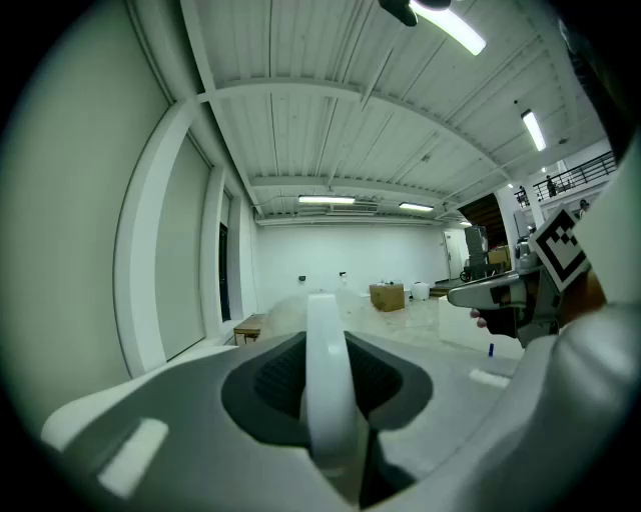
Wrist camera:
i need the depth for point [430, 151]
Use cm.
181.8 cm

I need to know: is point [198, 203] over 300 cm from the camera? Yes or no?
no

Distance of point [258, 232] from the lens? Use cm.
352.3 cm

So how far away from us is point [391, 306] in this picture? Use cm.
325.7 cm

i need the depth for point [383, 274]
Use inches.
158.9 in

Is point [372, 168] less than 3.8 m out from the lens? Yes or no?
yes

